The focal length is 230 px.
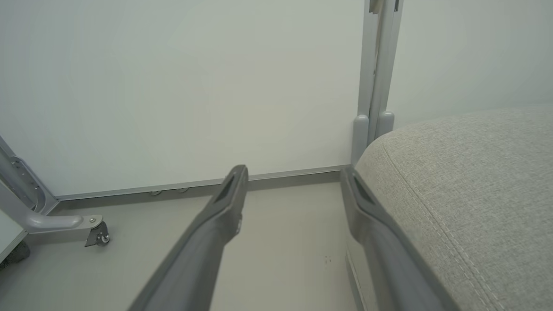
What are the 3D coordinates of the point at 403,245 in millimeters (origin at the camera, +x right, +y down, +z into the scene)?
(38, 27, 67)

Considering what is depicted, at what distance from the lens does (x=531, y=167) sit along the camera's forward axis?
20.4 cm

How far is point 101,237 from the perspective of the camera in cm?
62.9

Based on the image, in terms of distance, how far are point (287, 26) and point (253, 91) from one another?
16.1 centimetres

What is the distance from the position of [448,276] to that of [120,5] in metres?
0.660

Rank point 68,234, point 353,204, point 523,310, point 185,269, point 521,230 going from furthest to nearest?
point 68,234 > point 521,230 > point 523,310 > point 353,204 > point 185,269

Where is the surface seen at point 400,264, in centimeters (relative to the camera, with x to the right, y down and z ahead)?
(3.4, 3.0, 6.2)

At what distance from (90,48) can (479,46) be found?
871mm

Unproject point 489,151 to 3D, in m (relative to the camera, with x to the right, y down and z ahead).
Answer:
(0.230, -0.004, 0.235)

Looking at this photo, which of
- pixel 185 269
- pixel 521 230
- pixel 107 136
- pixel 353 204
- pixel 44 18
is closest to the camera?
pixel 185 269

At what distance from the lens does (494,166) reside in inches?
8.59

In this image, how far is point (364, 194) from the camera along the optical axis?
0.297 ft

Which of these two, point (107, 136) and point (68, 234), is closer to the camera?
point (107, 136)

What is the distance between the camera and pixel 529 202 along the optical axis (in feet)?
0.587

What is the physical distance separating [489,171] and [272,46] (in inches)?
17.34

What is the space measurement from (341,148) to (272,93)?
0.250 m

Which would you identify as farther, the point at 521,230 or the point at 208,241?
the point at 521,230

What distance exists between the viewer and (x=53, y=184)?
2.303 ft

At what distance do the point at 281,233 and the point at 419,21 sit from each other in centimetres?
58.7

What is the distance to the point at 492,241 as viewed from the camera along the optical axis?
0.171 metres

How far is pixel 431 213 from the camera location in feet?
0.709

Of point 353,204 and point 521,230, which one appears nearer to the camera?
point 353,204

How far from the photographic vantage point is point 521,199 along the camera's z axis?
18.4 cm
